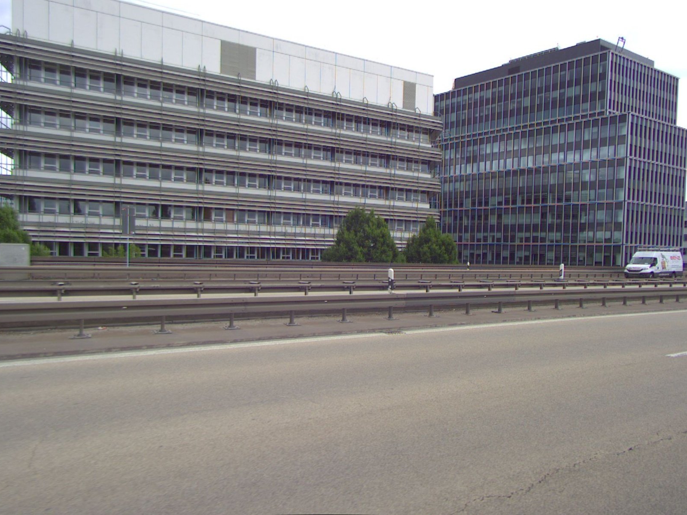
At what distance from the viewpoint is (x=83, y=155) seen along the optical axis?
142ft

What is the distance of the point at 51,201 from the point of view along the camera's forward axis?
4618 cm

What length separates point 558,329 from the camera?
31.5 ft

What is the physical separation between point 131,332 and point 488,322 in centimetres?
794

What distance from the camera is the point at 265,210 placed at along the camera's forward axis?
171 ft

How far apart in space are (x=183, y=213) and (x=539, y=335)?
150 feet

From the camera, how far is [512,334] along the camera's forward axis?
8866 millimetres

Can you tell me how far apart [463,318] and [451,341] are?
9.54 feet

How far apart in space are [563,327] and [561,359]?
12.1 ft

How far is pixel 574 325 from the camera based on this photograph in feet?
33.8

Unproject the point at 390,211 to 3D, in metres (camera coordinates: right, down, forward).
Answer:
(6.44, -6.06, 58.44)

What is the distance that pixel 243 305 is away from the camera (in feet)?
27.2

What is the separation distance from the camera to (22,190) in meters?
39.8

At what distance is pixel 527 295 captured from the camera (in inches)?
502

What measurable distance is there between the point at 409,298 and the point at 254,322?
385 centimetres

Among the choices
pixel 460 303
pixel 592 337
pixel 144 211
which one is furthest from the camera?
pixel 144 211

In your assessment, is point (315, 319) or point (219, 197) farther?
point (219, 197)

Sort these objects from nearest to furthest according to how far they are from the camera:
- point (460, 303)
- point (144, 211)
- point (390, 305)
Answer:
1. point (390, 305)
2. point (460, 303)
3. point (144, 211)

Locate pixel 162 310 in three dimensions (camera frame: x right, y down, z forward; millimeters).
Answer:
(-3265, 916, 7484)

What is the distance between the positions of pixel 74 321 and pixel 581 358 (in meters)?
8.36

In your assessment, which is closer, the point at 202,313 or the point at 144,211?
the point at 202,313

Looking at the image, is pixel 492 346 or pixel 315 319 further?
pixel 315 319

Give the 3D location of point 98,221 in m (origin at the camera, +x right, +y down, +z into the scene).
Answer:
(-25.29, -3.55, 42.81)
